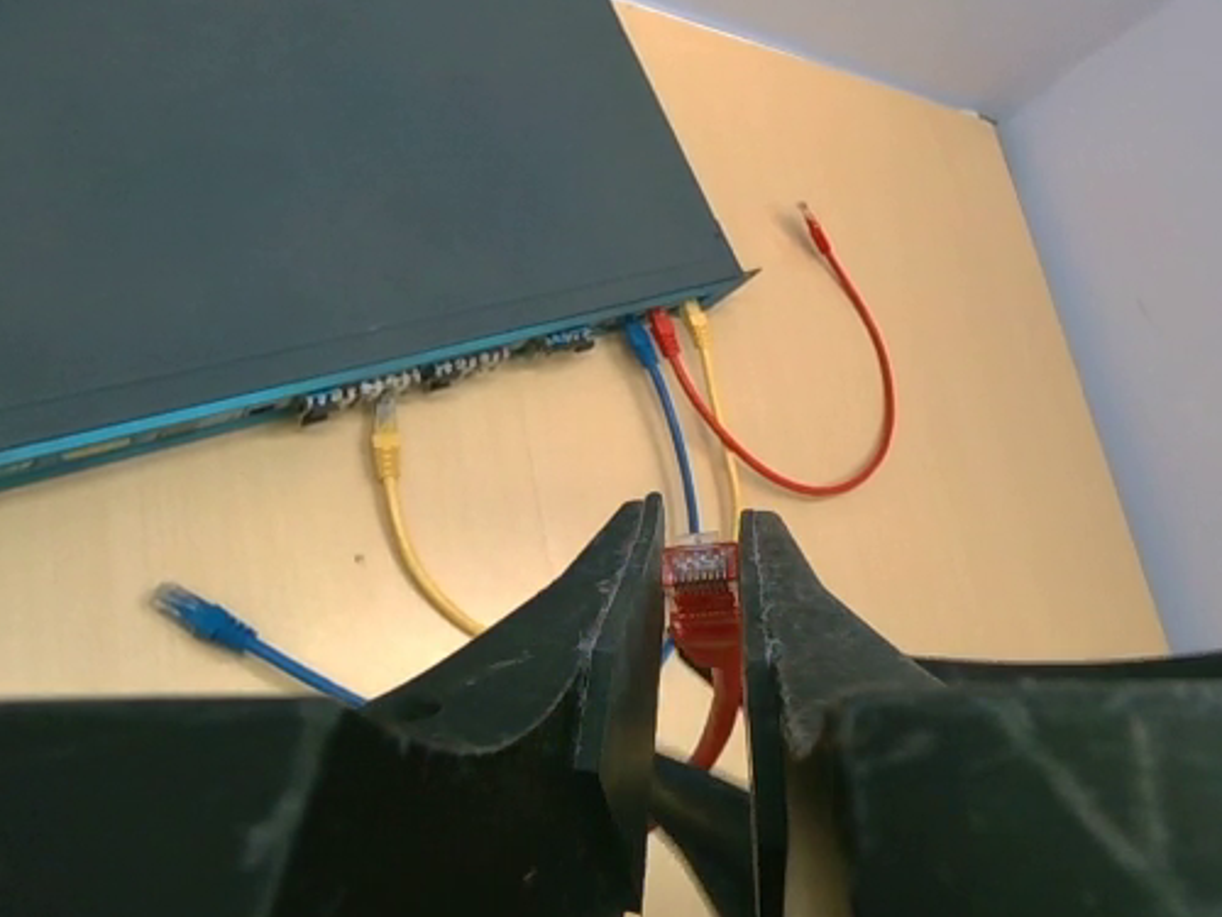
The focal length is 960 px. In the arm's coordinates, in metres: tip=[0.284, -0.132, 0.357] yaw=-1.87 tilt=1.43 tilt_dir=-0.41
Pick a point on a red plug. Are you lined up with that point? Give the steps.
Red plug: at (700, 570)
Going straight down, the gripper lands at: (241, 782)
Gap right in the image ≈ 0.002 m
Gap up in the image ≈ -0.007 m (measured in the arm's xy plane; from this camera angle, the point appears above the landing spot)
Image right, in the arm's axes = (cos(yaw), sin(yaw)) = (cos(-1.87), sin(-1.87)) = (-0.295, -0.956)
Image up, in the arm's axes = (-sin(yaw), cos(yaw)) = (0.956, -0.295)
Move = gap right × image right + gap up × image up = 0.002 × (-0.295, -0.956) + (-0.007) × (0.956, -0.295) = (-0.007, 0.000) m
Target = tip + move = (0.284, -0.132) + (-0.007, 0.000) = (0.277, -0.132) m
Length of the move = √((-0.007)² + 0.000²) = 0.007 m
Lined up (within 0.02 m)? 0.007 < 0.02, so yes
